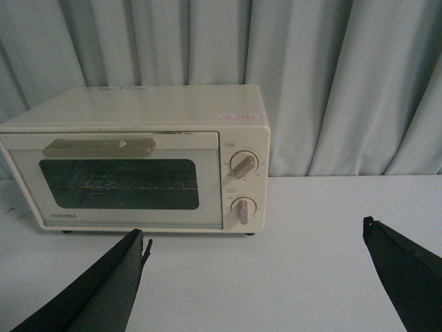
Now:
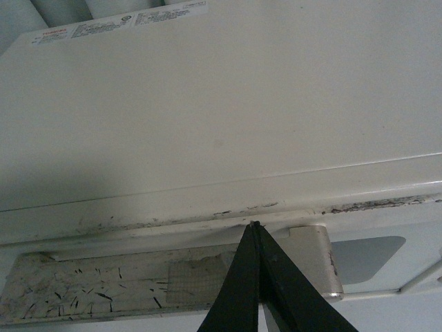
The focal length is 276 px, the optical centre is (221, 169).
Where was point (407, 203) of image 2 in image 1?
[177, 133]
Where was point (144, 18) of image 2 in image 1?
[129, 88]
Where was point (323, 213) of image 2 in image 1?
[153, 134]
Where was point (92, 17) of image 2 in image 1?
[107, 85]
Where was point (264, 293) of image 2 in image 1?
on the gripper
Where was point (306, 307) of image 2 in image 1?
on the gripper
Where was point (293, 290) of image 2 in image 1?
on the gripper
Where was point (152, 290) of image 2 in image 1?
[97, 144]
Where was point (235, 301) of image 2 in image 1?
on the gripper
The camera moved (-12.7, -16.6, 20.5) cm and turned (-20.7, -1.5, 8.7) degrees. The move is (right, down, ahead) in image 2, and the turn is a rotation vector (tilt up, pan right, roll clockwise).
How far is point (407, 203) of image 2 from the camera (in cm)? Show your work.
Same point in image 1: (177, 133)
Lens distortion: small
Without the rotation = (177, 133) rotated by (20.7, 1.5, -8.7) degrees = (166, 30)
Parallax in x = 166 - 407 = -241 px
Pixels from centre = 166 - 221 = -55 px
Depth = (focal length * move right - pixels from centre * move ahead) / parallax = (276 * (-12.7) - (-55) * 20.5) / (-241) = (-3505.2 - (-1127.5)) / (-241) = -2377.7 / (-241) = 9.9 cm
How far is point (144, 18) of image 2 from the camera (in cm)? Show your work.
Same point in image 1: (129, 88)
Lens distortion: small
Without the rotation = (129, 88) rotated by (20.7, 1.5, -8.7) degrees = (99, -19)
Parallax in x = 99 - 144 = -45 px
Pixels from centre = 99 - 221 = -122 px
Depth = (focal length * move right - pixels from centre * move ahead) / parallax = (276 * (-12.7) - (-122) * 20.5) / (-45) = (-3505.2 - (-2501)) / (-45) = -1004.2 / (-45) = 22.3 cm
